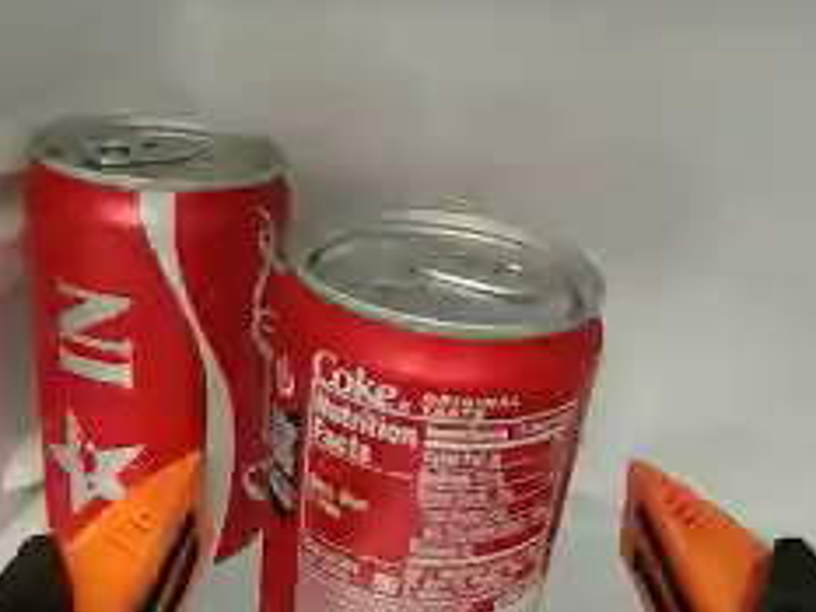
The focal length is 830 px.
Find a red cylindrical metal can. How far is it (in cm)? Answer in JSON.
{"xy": [439, 330], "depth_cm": 12.8}
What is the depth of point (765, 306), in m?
0.24
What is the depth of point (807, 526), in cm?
26.8
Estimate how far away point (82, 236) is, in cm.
16.2
